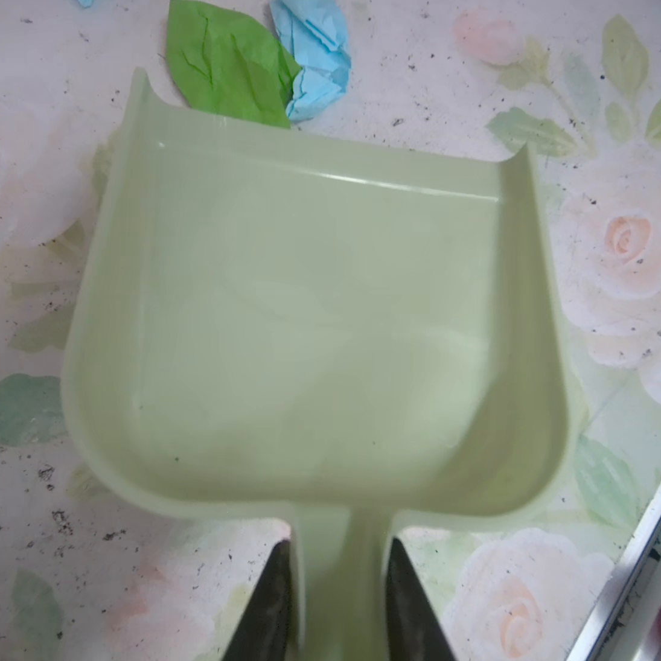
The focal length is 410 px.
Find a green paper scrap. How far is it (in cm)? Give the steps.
Pixel: (233, 69)
Edge pixels: (167, 48), (295, 76)
Size in the image = sqrt((295 - 167)^2 + (76 - 48)^2) = 131 px
Real size: about 6.8 cm
Depth = focal length * real size / size in the image = 410 * 6.8 / 131 = 21.3 cm
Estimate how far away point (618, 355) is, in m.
0.218
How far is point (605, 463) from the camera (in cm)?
20.8
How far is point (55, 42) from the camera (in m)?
0.217
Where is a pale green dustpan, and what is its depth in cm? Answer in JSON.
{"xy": [314, 366], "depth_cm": 11.5}
